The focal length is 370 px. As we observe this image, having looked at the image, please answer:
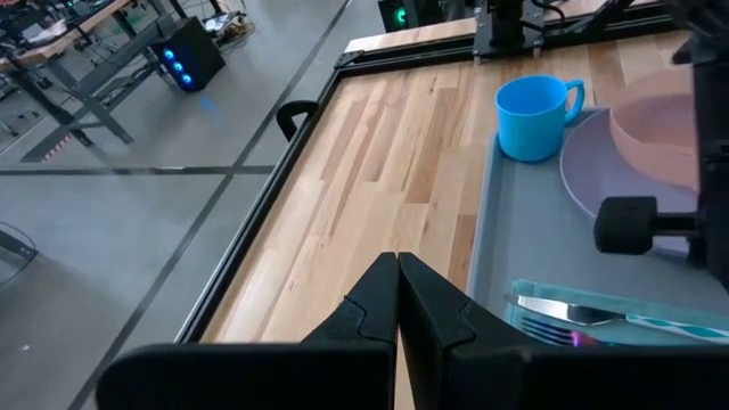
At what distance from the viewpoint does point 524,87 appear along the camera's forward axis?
1.658ft

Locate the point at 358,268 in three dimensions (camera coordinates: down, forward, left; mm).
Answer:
(83, 502, 12)

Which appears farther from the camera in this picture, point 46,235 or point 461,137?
point 46,235

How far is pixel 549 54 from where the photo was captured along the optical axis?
0.674 metres

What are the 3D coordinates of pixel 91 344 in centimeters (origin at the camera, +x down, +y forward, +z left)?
(65.8, 174.5, 132.0)

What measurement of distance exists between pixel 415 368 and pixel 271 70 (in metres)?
3.425

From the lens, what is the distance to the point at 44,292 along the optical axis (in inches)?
84.14

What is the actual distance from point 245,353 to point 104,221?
2960 millimetres

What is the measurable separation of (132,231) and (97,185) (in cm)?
86.8

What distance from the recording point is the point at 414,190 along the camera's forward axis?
56.2 centimetres

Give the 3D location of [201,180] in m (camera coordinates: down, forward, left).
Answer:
(-0.173, 2.376, 1.074)

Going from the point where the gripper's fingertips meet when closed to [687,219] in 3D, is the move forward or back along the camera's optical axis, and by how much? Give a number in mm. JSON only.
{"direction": "forward", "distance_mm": 162}

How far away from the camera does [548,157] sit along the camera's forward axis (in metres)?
0.516

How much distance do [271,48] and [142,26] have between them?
108.2 cm

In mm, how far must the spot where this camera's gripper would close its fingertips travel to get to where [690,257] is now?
285

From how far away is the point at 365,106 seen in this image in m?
0.757

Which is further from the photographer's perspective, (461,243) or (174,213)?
(174,213)

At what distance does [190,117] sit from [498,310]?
3.191m

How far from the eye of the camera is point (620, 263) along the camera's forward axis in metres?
0.390

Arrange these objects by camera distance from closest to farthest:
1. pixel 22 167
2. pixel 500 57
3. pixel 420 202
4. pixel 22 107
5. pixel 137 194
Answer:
pixel 420 202 < pixel 500 57 < pixel 137 194 < pixel 22 167 < pixel 22 107

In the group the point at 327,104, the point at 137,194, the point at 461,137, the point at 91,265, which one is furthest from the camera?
the point at 137,194

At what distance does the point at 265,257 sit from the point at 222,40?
3.960 m

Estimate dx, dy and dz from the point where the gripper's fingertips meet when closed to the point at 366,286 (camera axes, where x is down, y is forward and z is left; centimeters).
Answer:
(-0.2, -2.8, 1.0)

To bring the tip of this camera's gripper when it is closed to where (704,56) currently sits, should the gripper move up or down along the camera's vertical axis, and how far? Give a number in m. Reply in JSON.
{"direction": "up", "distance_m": 0.113}

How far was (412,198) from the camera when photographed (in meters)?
0.552

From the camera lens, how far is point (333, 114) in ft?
2.544

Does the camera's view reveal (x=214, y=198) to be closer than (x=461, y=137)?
No
